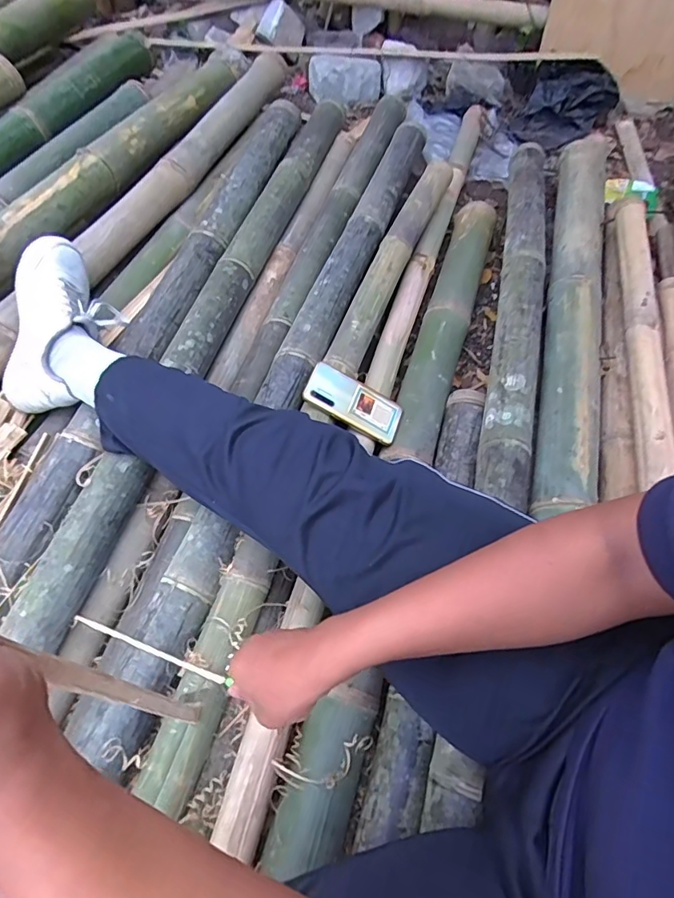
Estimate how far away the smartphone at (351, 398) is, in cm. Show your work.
Edge pixels: (308, 379), (397, 429)
True size across the view ≈ 15.8 cm
Size in pixels = sqrt((397 - 308)^2 + (429 - 379)^2) = 102 px
Focal length ≈ 500 px
Distance = focal length * true size / size in pixels = 500 * 15.8 / 102 = 77.5 cm
